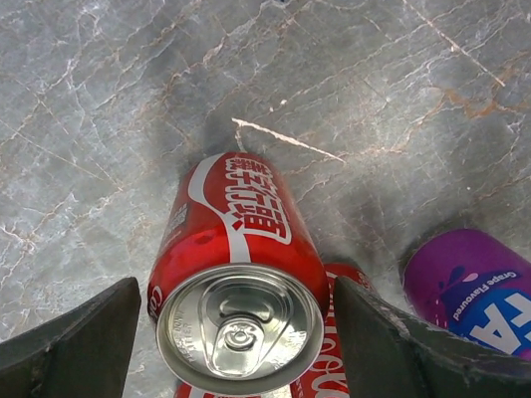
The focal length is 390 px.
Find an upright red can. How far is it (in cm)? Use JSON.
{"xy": [239, 284], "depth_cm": 11.7}
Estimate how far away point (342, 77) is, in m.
0.198
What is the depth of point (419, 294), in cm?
22.2
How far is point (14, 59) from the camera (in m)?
0.190
